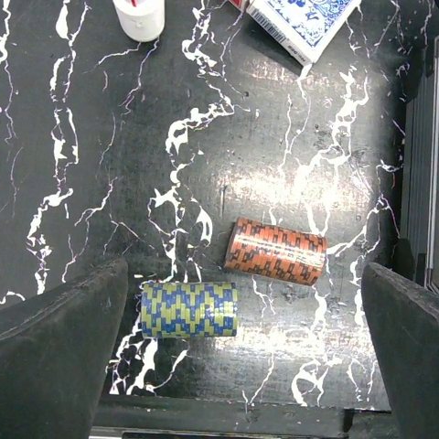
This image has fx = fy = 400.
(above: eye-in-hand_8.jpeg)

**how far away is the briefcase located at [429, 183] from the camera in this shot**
28.5 centimeters

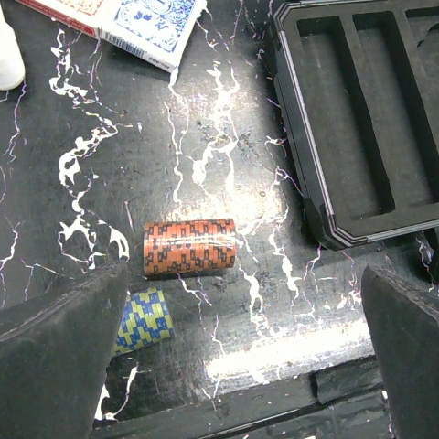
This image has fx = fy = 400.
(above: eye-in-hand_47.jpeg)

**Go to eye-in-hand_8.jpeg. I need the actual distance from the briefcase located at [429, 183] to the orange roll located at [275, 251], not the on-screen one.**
12.2 centimeters

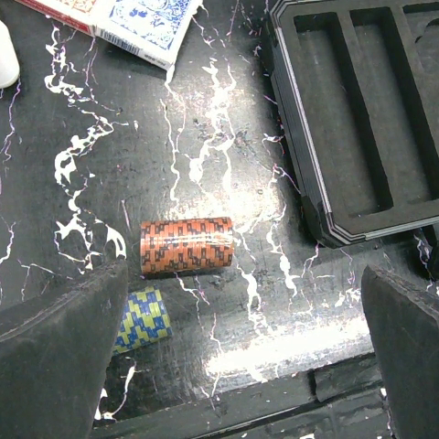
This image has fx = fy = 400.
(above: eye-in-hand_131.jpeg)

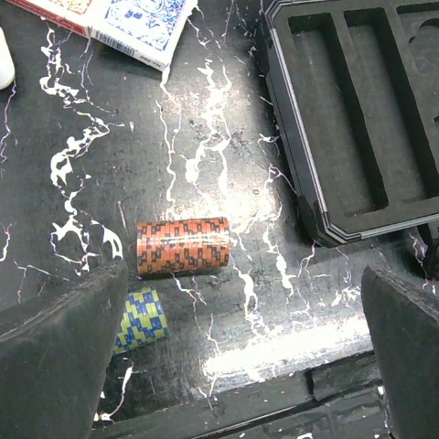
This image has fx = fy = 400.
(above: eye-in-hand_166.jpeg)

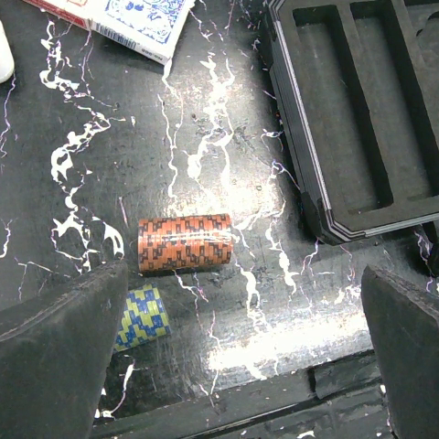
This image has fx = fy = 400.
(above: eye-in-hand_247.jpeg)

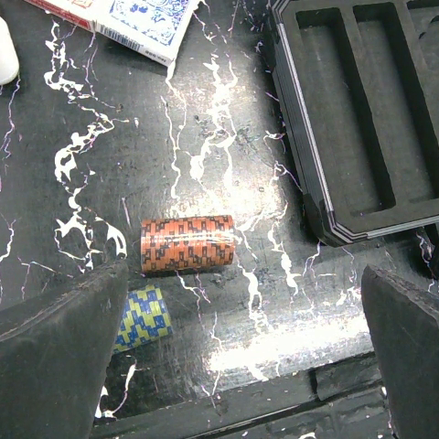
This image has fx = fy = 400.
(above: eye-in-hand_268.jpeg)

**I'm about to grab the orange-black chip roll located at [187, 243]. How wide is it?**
3.9 centimeters

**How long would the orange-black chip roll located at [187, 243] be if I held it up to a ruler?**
6.7 centimeters

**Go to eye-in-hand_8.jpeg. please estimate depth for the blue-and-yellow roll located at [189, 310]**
27.0 centimeters

